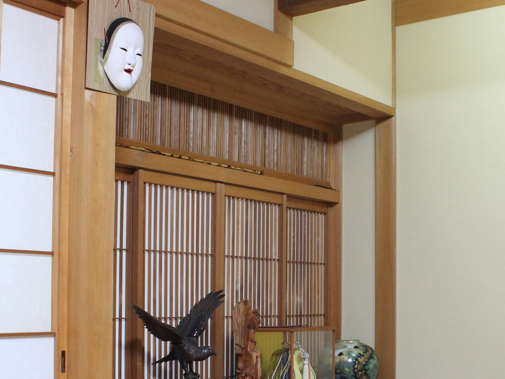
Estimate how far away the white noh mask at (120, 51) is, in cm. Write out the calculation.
Opposite edges: (136, 23), (118, 93)
True span ≈ 30.7 cm
Apparent span = √((136 - 118)² + (93 - 23)²) = 72 px
Focal length ≈ 740 px
Depth = focal length × true span / apparent span = 740 × 30.7 / 72 = 315.5 cm
